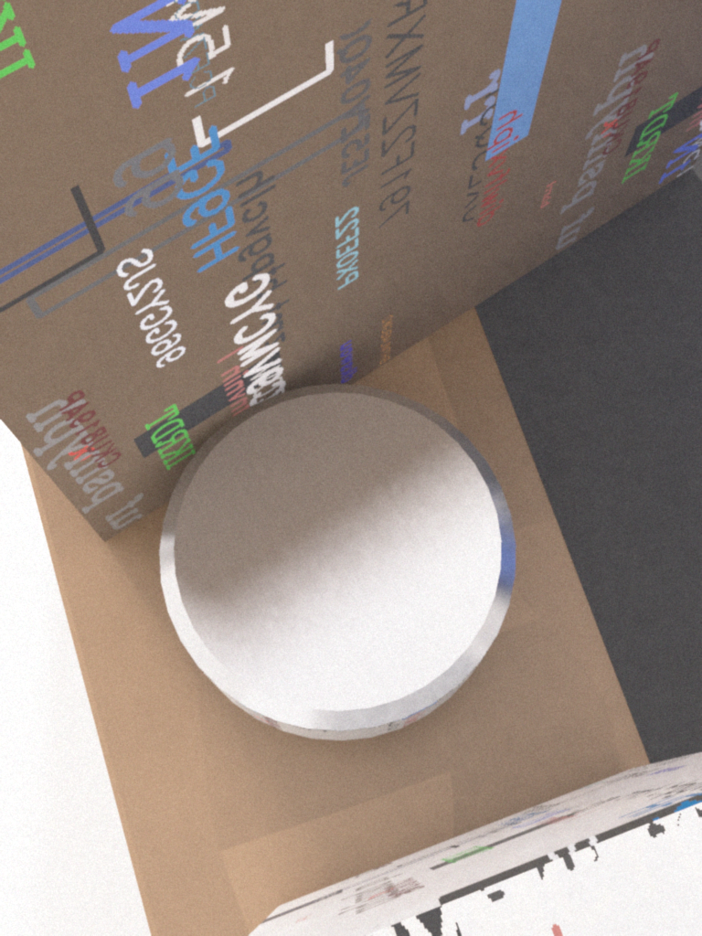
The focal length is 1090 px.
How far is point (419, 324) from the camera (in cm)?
29.9
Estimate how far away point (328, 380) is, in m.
0.292
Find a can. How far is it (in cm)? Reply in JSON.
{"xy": [337, 560], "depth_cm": 25.5}
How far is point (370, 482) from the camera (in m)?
0.261
